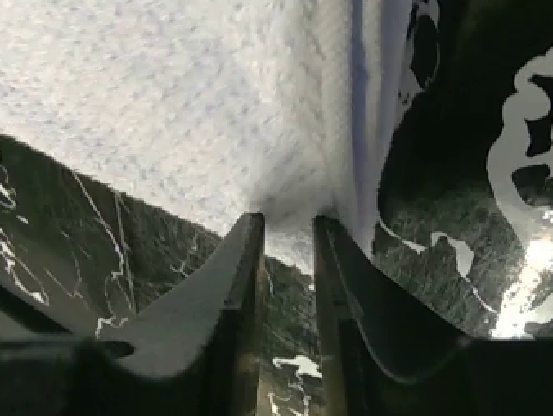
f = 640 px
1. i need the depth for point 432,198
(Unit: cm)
13.6 cm.
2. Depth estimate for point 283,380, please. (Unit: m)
0.226 m.
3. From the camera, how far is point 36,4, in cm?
15.8 cm.
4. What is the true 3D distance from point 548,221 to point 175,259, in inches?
5.0 in.
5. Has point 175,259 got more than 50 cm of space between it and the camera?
No.
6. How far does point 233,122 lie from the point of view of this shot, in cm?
14.3 cm.
